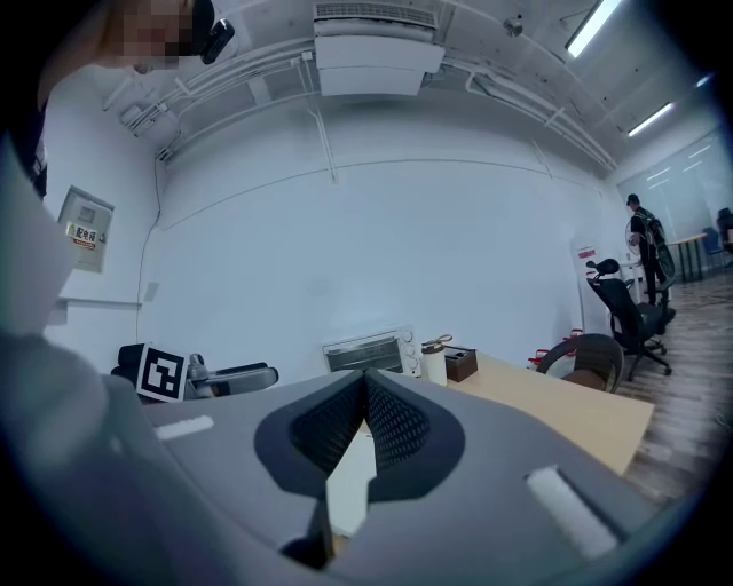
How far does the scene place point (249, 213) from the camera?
3.505ft

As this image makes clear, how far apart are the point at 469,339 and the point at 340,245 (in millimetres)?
1089

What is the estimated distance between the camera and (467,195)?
1.188 metres

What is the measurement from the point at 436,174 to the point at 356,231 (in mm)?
830

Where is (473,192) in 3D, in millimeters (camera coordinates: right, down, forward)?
(879, -785, 1195)

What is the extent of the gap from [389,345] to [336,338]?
1.352ft

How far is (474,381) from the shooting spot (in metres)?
0.596

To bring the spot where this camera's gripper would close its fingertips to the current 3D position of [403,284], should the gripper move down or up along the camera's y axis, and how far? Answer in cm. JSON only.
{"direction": "up", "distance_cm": 7.4}

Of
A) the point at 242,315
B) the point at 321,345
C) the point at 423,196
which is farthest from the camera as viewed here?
the point at 423,196

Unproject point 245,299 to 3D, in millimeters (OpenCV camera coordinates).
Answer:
(-810, 78, 1018)

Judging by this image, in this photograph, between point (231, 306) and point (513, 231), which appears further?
point (513, 231)

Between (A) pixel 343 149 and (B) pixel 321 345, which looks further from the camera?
(A) pixel 343 149

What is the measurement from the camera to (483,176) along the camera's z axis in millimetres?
1224

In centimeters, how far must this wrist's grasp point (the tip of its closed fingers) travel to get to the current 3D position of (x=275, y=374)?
22.5

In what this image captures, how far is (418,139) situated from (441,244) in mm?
1013

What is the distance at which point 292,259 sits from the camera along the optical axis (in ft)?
3.481

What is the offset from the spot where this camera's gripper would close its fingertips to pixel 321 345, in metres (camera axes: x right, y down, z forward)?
(-0.201, 0.208, 0.644)

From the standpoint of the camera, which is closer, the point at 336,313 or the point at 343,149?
the point at 336,313

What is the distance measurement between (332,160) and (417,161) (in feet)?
2.200

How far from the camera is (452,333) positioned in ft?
3.556

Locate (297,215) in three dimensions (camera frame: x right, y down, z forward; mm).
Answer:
(-477, -492, 1088)

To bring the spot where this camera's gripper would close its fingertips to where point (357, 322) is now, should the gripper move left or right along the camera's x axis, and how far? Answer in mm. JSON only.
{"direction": "left", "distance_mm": 50}

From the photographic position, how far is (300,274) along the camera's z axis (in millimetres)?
1056

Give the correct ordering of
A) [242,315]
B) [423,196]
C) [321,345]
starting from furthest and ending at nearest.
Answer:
[423,196] > [242,315] > [321,345]

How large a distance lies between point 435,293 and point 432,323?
197mm

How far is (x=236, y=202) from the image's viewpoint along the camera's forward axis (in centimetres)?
107.0

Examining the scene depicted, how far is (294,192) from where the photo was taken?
1.101m
